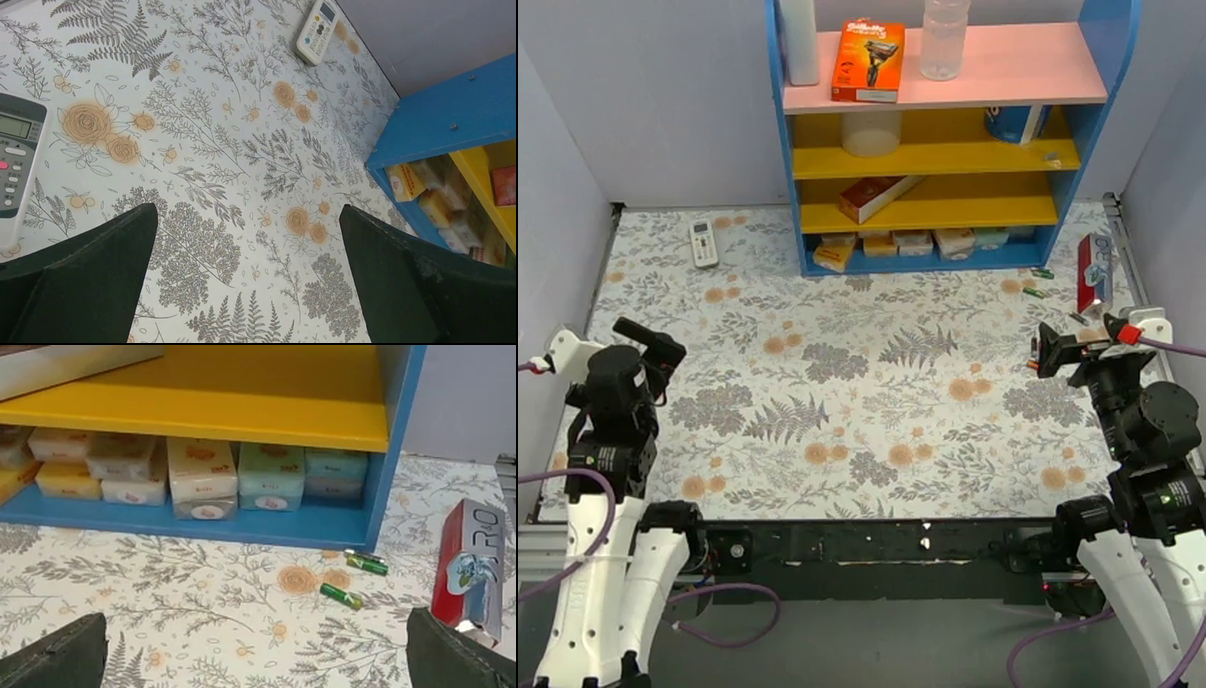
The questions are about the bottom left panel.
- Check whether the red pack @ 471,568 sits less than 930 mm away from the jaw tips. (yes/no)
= yes
